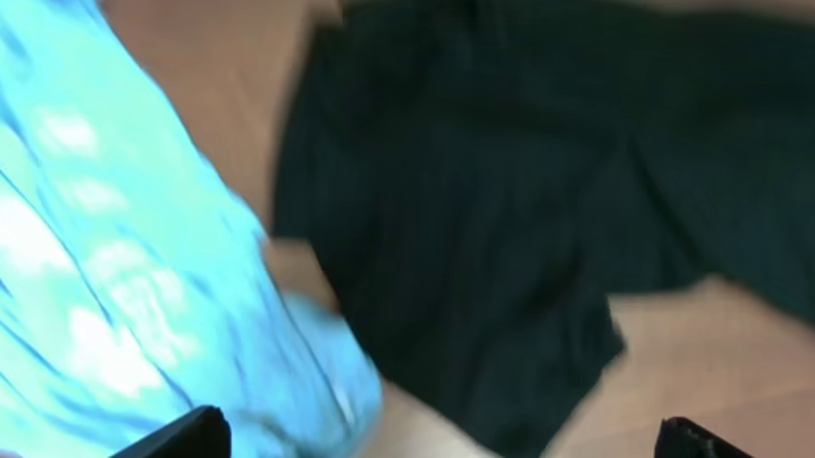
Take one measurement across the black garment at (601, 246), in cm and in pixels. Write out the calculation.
Physical size ≈ 33.6 cm
Opposite edges: (584, 395), (631, 5)
Size in pixels = √((631 - 584)² + (395 - 5)²) = 393 px
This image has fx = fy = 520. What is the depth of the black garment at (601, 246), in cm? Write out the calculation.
Depth = focal length × physical size / size in pixels = 520 × 33.6 / 393 = 44.5 cm
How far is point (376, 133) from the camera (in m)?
0.425
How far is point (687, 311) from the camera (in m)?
0.446
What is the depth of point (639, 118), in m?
0.437
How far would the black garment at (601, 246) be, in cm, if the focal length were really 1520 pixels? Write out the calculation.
Depth = focal length × physical size / size in pixels = 1520 × 33.6 / 393 = 130.0 cm
